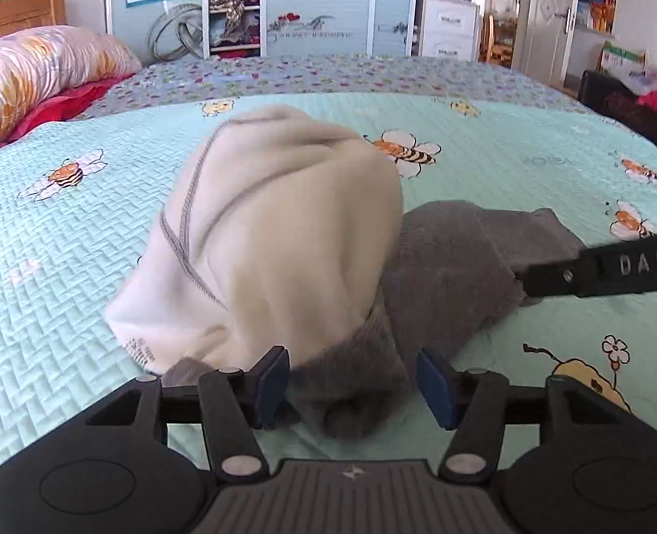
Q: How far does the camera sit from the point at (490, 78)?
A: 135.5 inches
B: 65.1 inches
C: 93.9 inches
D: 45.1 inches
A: D
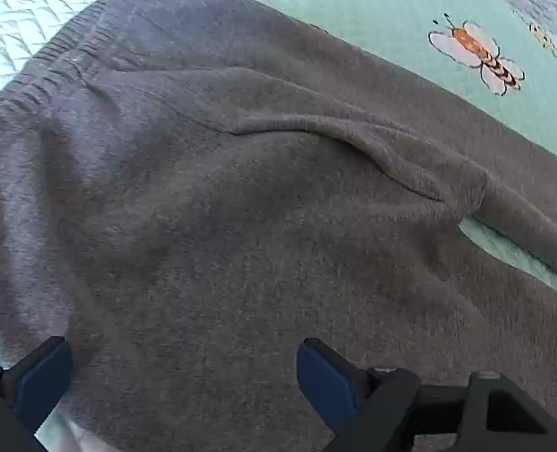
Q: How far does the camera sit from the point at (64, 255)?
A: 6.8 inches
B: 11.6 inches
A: A
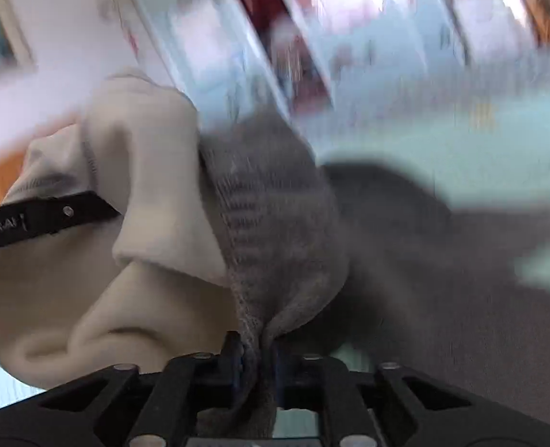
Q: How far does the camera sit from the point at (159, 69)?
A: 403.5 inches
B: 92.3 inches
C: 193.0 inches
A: B
